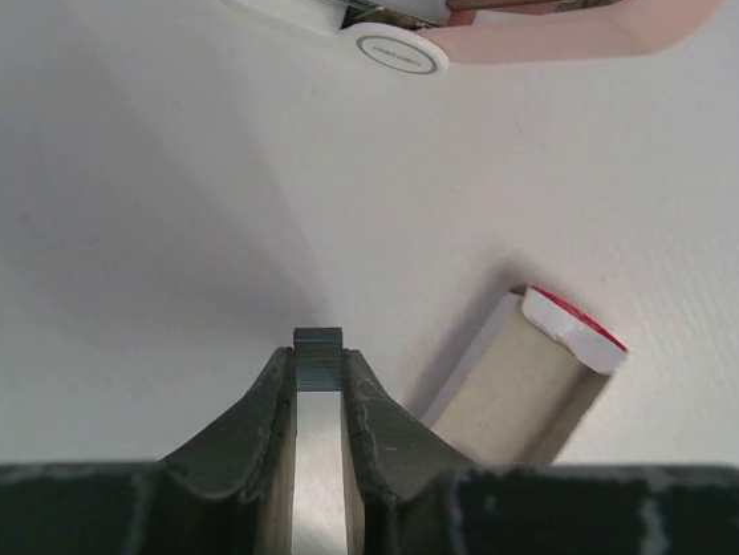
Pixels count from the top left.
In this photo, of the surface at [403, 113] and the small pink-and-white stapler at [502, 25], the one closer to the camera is the small pink-and-white stapler at [502, 25].
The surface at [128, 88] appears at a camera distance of 5.7 inches.
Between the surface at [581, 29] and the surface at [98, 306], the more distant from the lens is the surface at [98, 306].
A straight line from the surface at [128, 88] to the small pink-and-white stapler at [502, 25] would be 3.6 inches long.
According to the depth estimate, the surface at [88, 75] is 5.6 inches from the camera.
